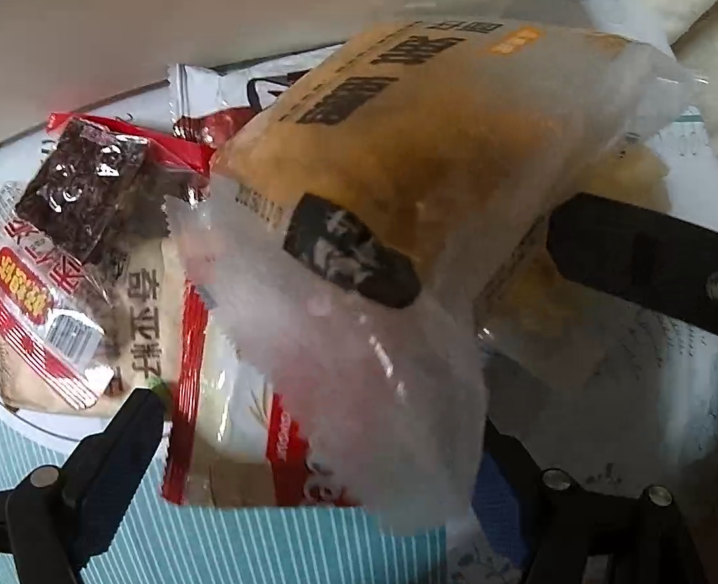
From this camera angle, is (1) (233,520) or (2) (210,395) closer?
(2) (210,395)

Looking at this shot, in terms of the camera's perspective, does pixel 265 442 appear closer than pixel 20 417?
Yes

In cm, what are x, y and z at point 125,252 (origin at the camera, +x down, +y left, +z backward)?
(-1.1, 6.4, -9.8)

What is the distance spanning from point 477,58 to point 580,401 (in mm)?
121

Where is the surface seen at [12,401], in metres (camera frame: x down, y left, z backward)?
(0.039, 0.116, -0.098)

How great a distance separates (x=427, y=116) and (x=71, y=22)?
95 mm

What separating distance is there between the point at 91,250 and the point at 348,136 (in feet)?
0.26

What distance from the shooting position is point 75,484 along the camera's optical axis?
0.06 meters

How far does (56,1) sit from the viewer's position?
0.06m

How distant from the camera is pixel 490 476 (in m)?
0.08

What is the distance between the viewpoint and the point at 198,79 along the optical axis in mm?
110

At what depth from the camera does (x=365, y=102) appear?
0.07m

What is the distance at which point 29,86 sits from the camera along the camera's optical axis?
86mm

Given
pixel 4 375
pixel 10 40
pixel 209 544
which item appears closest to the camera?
pixel 10 40

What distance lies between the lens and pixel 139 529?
4.45 inches

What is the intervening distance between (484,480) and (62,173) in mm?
141

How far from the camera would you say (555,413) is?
13.0cm
